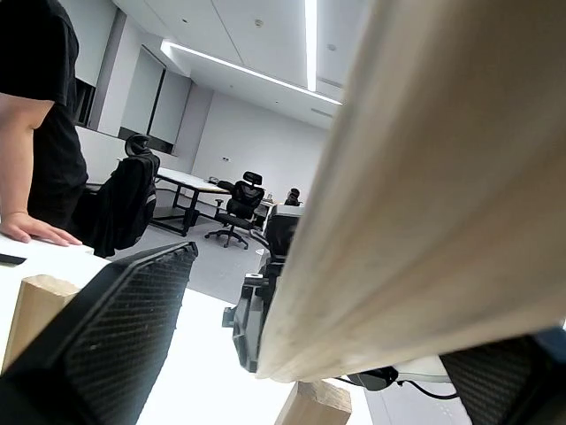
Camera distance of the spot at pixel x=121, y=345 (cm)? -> I'd estimate 6cm.
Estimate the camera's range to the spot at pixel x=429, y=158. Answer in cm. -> The spot at pixel x=429, y=158 sits about 5cm away.
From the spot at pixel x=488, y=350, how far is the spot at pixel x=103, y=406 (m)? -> roughly 0.08m
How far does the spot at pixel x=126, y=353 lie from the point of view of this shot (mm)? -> About 63mm from the camera.
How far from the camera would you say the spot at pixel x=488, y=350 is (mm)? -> Close to 63mm.
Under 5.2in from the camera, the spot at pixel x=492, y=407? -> yes
